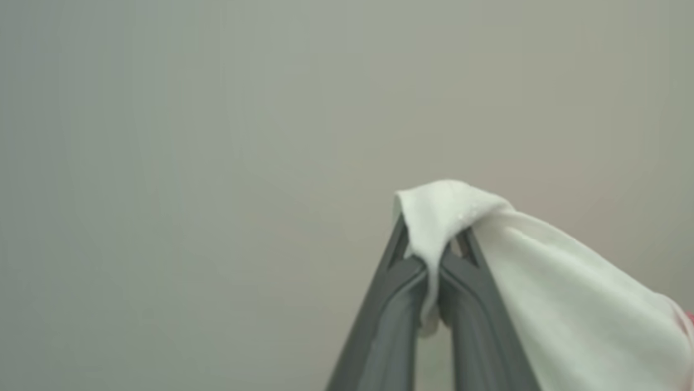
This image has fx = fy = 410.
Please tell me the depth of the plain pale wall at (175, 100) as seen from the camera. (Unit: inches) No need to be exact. 11
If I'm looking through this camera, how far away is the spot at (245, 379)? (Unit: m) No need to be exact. 0.34
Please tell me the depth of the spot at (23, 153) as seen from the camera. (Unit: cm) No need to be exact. 29
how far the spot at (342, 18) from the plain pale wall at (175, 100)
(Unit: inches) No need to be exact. 5
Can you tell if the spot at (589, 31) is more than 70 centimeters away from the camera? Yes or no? no
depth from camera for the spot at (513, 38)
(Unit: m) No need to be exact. 0.30
